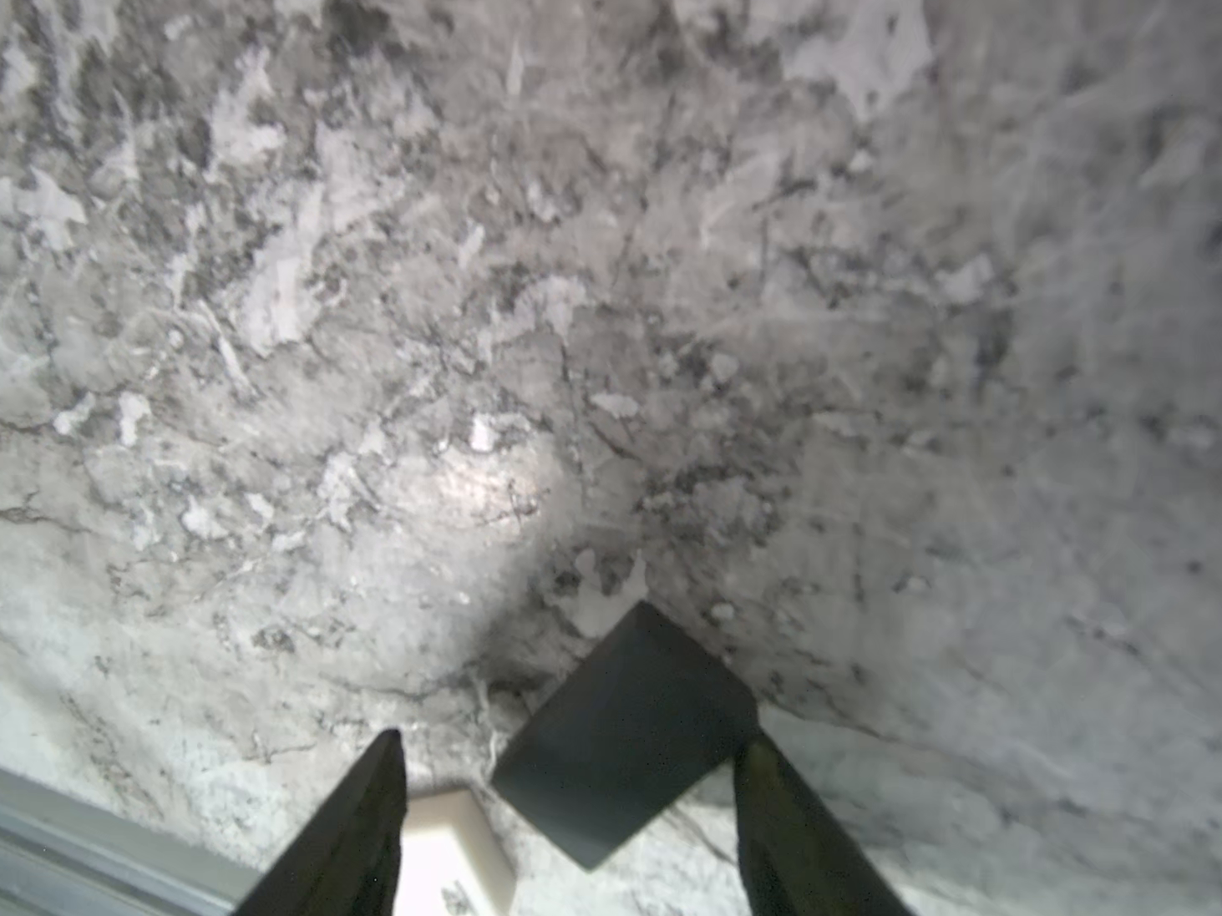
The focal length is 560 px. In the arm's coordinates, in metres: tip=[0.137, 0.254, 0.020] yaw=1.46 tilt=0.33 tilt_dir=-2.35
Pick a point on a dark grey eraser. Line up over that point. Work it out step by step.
Dark grey eraser: pixel (619, 733)
Spot straight below the gripper: (575, 768)
Gap right in the picture: about 0.007 m
Gap up in the picture: about 0.009 m
Picture right, in the arm's axes = (cos(yaw), sin(yaw)) = (cos(1.46), sin(1.46)) = (0.111, 0.994)
Picture up, in the arm's axes = (-sin(yaw), cos(yaw)) = (-0.994, 0.111)
Move = gap right * picture right + gap up * picture up = 0.007 * (0.111, 0.994) + 0.009 * (-0.994, 0.111) = (-0.008, 0.008) m
Target = tip + move = (0.137, 0.254) + (-0.008, 0.008) = (0.129, 0.262) m
Length of the move = sqrt((-0.008)^2 + 0.008^2) = 0.011 m
Lined up before moving (within 0.02 m)? 0.011 < 0.02, so yes
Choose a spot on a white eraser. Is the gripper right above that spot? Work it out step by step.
White eraser: pixel (455, 863)
Spot straight below the gripper: (575, 768)
Gap right in the picture: about -0.025 m
Gap up in the picture: about -0.031 m
Picture right, in the arm's axes = (cos(yaw), sin(yaw)) = (cos(1.46), sin(1.46)) = (0.111, 0.994)
Picture up, in the arm's axes = (-sin(yaw), cos(yaw)) = (-0.994, 0.111)
Move = gap right * picture right + gap up * picture up = -0.025 * (0.111, 0.994) + (-0.031) * (-0.994, 0.111) = (0.028, -0.028) m
Target = tip + move = (0.137, 0.254) + (0.028, -0.028) = (0.165, 0.226) m
Length of the move = sqrt(0.028^2 + (-0.028)^2) = 0.040 m
Lined up (within 0.02 m)? 0.040 >= 0.02, so no
